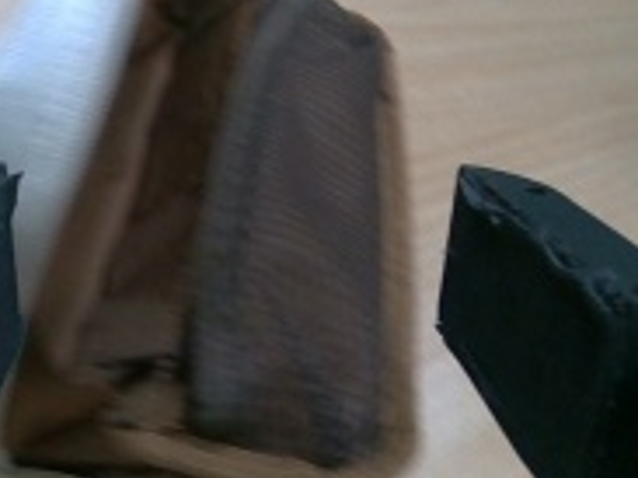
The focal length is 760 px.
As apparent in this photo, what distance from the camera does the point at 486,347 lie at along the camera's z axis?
0.101m

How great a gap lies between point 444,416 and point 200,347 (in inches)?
4.04

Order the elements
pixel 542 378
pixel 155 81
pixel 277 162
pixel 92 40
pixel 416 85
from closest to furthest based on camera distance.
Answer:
pixel 542 378
pixel 92 40
pixel 277 162
pixel 155 81
pixel 416 85

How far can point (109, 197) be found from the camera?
9.36 inches

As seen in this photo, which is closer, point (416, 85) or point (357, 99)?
point (357, 99)

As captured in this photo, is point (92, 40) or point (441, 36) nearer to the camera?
point (92, 40)

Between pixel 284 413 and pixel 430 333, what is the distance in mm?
106

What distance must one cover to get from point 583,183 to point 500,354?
27.4cm

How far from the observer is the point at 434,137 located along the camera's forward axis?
33.9 centimetres

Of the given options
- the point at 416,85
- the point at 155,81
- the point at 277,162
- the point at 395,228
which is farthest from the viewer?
the point at 416,85

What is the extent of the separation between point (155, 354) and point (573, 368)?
9.9 cm

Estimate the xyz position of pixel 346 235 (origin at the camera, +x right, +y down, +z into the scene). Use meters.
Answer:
(0.007, -0.001, 0.206)

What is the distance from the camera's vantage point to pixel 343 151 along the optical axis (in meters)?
0.231

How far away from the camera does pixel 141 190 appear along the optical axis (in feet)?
0.794

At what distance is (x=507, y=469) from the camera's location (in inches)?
8.97

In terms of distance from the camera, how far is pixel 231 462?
0.152 m

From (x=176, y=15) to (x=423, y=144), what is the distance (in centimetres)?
11.7

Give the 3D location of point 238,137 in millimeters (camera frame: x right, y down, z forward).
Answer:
(-22, -27, 204)

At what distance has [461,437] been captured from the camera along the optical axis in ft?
0.754

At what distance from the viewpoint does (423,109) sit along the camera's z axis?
0.352m

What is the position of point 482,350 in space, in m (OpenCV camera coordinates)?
(0.020, 0.014, 0.102)

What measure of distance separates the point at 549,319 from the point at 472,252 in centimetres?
1.7
